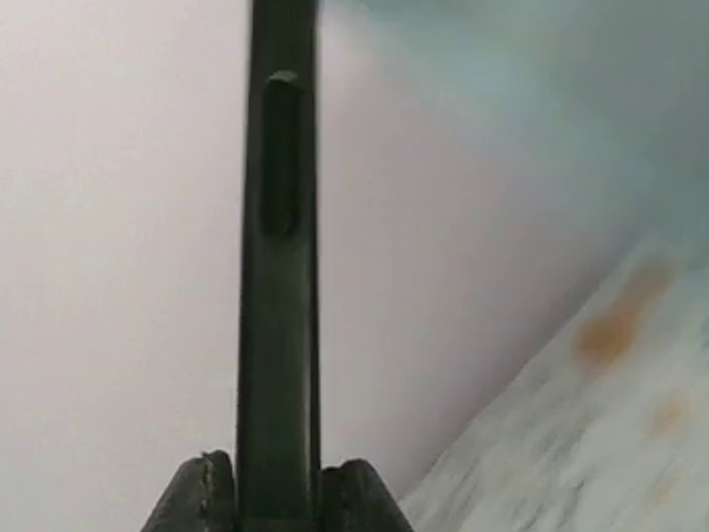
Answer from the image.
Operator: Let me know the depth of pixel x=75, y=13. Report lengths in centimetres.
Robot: 38.5
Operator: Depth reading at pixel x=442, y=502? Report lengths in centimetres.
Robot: 53.1
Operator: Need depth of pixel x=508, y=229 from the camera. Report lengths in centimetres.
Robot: 52.6
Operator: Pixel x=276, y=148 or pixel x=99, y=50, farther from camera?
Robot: pixel x=99, y=50
